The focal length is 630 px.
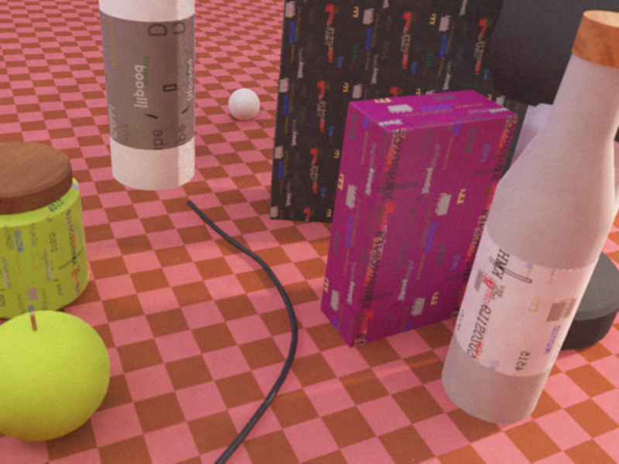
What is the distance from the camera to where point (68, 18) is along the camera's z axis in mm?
986

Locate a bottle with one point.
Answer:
(541, 240)

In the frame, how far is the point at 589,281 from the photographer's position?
0.454 m

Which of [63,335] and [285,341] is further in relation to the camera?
[285,341]

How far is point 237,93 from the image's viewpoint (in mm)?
701

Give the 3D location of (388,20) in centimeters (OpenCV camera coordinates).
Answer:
(5.7, -15.4, 45.9)

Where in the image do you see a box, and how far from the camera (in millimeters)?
(411, 209), 378 millimeters

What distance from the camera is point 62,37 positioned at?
2.969ft

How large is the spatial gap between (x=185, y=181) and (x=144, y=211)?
61mm

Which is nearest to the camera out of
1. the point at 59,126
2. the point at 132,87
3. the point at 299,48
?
the point at 299,48

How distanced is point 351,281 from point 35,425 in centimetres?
19.6

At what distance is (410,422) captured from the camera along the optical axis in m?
0.374

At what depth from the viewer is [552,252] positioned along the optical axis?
0.313 meters

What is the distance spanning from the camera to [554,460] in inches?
14.22

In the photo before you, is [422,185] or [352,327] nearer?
[422,185]

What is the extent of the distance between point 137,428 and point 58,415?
0.171 feet

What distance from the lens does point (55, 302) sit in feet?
1.358

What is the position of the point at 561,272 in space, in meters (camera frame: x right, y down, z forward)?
(0.127, 0.021, 0.319)

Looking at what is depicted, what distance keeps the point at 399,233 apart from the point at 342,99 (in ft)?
0.498

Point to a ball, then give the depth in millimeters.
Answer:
(244, 104), 698 millimeters
